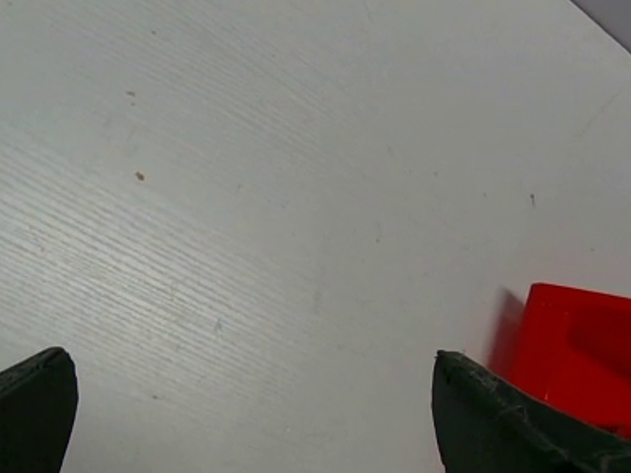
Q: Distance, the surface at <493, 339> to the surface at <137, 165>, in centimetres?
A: The distance separating the surface at <493, 339> and the surface at <137, 165> is roughly 26.5 centimeters.
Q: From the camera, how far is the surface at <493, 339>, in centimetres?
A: The surface at <493, 339> sits 44.8 centimeters from the camera.
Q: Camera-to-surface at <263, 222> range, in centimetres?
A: The surface at <263, 222> sits 37.6 centimeters from the camera.
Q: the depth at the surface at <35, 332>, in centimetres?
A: The surface at <35, 332> appears at a camera distance of 30.8 centimeters.
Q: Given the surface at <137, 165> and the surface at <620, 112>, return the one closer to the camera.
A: Of the surface at <137, 165> and the surface at <620, 112>, the camera is closer to the surface at <137, 165>.
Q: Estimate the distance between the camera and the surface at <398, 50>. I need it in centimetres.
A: The depth at the surface at <398, 50> is 44.3 centimeters.
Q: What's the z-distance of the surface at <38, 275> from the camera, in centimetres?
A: The camera sees the surface at <38, 275> at a depth of 31.3 centimeters.
